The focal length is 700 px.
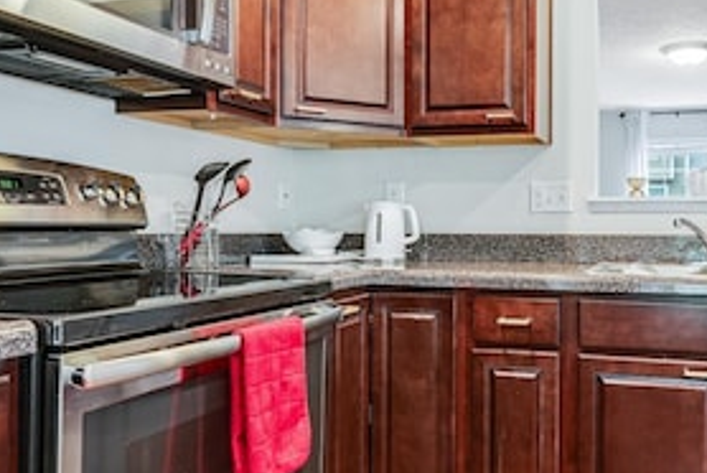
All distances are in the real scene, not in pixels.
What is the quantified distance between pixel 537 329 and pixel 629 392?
297 millimetres

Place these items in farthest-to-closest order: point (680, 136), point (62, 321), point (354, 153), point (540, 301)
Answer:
point (680, 136)
point (354, 153)
point (540, 301)
point (62, 321)

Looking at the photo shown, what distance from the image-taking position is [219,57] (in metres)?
1.85

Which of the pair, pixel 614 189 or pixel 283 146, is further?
pixel 614 189

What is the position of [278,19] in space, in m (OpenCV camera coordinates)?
(-0.20, -0.64, 2.17)

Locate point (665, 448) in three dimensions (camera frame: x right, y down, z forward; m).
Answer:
(0.81, 0.56, 1.71)

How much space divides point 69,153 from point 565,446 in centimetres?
148

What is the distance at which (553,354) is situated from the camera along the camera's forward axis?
6.08ft

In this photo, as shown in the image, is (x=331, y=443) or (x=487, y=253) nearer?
(x=331, y=443)

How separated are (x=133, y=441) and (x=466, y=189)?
163cm

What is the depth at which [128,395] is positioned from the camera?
3.92ft

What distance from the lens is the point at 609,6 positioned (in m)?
4.03

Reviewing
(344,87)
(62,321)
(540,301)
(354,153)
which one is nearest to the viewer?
(62,321)

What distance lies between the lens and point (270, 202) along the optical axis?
2712mm

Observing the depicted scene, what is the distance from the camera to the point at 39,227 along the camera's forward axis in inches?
69.1

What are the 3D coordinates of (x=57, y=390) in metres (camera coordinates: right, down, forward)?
(-0.39, 0.21, 1.10)

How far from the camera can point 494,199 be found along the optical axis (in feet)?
8.33

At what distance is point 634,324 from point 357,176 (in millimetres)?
1317

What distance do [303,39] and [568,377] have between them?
50.3 inches

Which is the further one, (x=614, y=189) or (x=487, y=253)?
(x=614, y=189)

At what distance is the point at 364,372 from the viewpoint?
6.72 feet

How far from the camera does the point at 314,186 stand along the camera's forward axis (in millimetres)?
2826

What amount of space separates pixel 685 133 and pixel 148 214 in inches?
264
